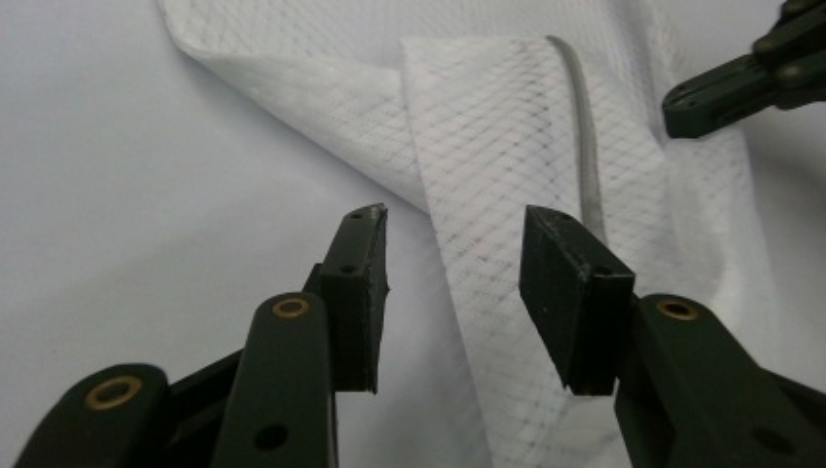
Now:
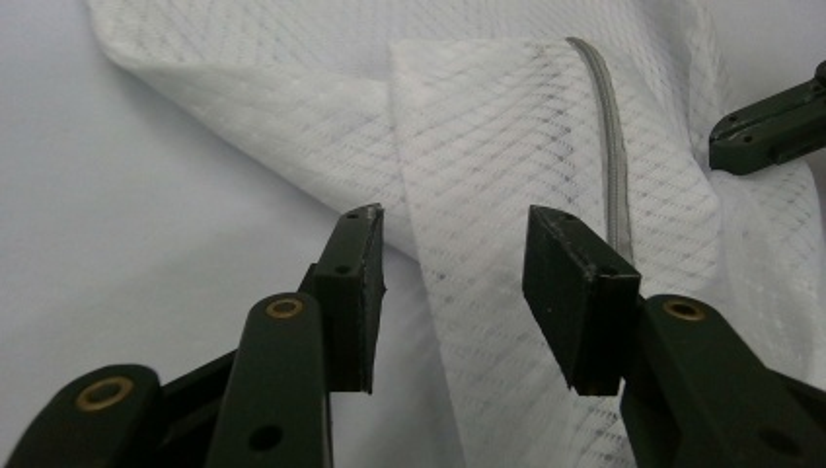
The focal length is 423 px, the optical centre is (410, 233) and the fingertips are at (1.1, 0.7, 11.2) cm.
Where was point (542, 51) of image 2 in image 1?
[525, 47]
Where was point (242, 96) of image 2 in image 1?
[290, 79]
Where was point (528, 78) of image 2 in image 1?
[514, 68]
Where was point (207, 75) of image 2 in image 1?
[263, 62]
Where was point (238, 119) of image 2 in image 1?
[286, 98]
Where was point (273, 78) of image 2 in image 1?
[314, 66]
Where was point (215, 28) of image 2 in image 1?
[259, 28]
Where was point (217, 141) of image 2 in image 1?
[266, 116]
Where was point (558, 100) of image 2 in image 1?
[538, 85]
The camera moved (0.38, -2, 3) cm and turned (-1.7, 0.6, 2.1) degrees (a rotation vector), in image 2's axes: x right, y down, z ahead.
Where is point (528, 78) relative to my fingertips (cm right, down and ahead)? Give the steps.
Match in image 1: (514, 68)
Lens distortion: small, but the shift is too small to rely on once the turn is undone
Depth by eye ≈ 16.8 cm
Right of the camera = (x − centre x) × depth / focal length = (528 − 410) × 16.8 / 423 = 4.7 cm
Down from the camera = (y − centre y) × depth / focal length = (78 − 233) × 16.8 / 423 = -6.2 cm
Offset = (right, down, depth) − fingertips = (4.7, -6.2, 16.8) − (1.1, 0.7, 11.2) = (3.6, -6.9, 5.6) cm
If I closed now, would that point be between the fingertips? no
